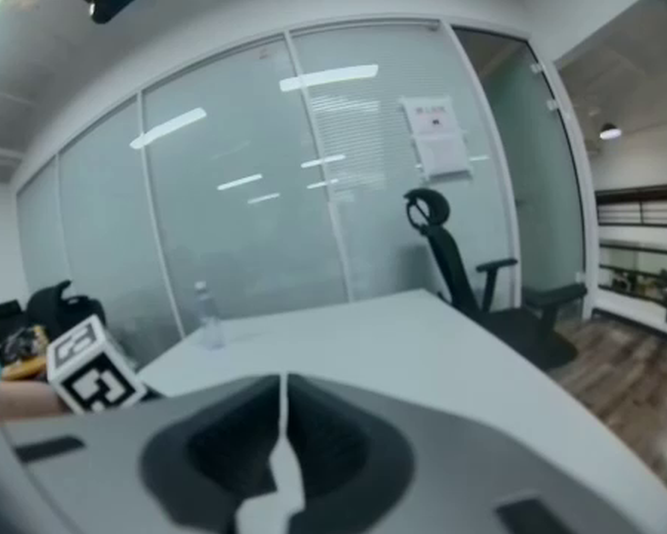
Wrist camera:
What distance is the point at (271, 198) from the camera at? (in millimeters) About 1129 mm.
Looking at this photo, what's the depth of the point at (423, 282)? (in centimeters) I'd estimate 124.9 cm.
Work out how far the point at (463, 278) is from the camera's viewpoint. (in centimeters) It's about 73.1 cm away.
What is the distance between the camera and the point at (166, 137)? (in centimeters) Looks like 102.4 cm.
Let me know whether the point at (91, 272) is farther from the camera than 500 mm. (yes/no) yes
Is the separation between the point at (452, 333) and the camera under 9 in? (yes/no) no
